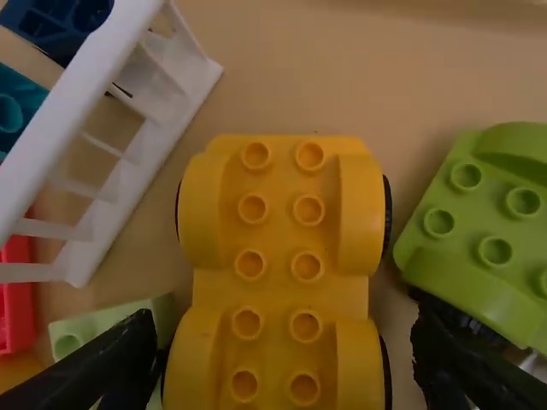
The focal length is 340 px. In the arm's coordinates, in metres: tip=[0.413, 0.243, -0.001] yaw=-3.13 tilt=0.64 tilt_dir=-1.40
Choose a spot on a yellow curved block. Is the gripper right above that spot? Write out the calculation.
Yellow curved block: at (282, 213)
Where the gripper would land: (282, 329)
Offset right in the image ≈ 0.001 m
Offset up in the image ≈ 0.033 m
Image right, in the arm's axes = (cos(yaw), sin(yaw)) = (cos(-3.13), sin(-3.13)) = (-1.000, -0.012)
Image up, in the arm's axes = (-sin(yaw), cos(yaw)) = (0.012, -1.000)
Move = offset right × image right + offset up × image up = 0.001 × (-1.000, -0.012) + 0.033 × (0.012, -1.000) = (-0.001, -0.033) m
Target = tip + move = (0.413, 0.243) + (-0.001, -0.033) = (0.412, 0.210) m
Length of the move = √((-0.001)² + (-0.033)²) = 0.033 m
Lined up (within 0.02 m)? 0.033 ≥ 0.02, so no
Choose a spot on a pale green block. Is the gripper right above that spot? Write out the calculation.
Pale green block: at (71, 333)
Where the gripper would land: (282, 329)
Offset right in the image ≈ -0.064 m
Offset up in the image ≈ -0.002 m
Image right, in the arm's axes = (cos(yaw), sin(yaw)) = (cos(-3.13), sin(-3.13)) = (-1.000, -0.012)
Image up, in the arm's axes = (-sin(yaw), cos(yaw)) = (0.012, -1.000)
Move = offset right × image right + offset up × image up = -0.064 × (-1.000, -0.012) + (-0.002) × (0.012, -1.000) = (0.064, 0.003) m
Target = tip + move = (0.413, 0.243) + (0.064, 0.003) = (0.477, 0.246) m
Length of the move = √(0.064² + 0.003²) = 0.064 m
Lined up (within 0.02 m)? 0.064 ≥ 0.02, so no
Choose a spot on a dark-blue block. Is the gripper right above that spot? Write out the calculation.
Dark-blue block: at (57, 26)
Where the gripper would land: (282, 329)
Offset right in the image ≈ -0.066 m
Offset up in the image ≈ 0.091 m
Image right, in the arm's axes = (cos(yaw), sin(yaw)) = (cos(-3.13), sin(-3.13)) = (-1.000, -0.012)
Image up, in the arm's axes = (-sin(yaw), cos(yaw)) = (0.012, -1.000)
Move = offset right × image right + offset up × image up = -0.066 × (-1.000, -0.012) + 0.091 × (0.012, -1.000) = (0.067, -0.090) m
Target = tip + move = (0.413, 0.243) + (0.067, -0.090) = (0.480, 0.153) m
Length of the move = √(0.067² + (-0.090)²) = 0.112 m
Lined up (within 0.02 m)? 0.112 ≥ 0.02, so no
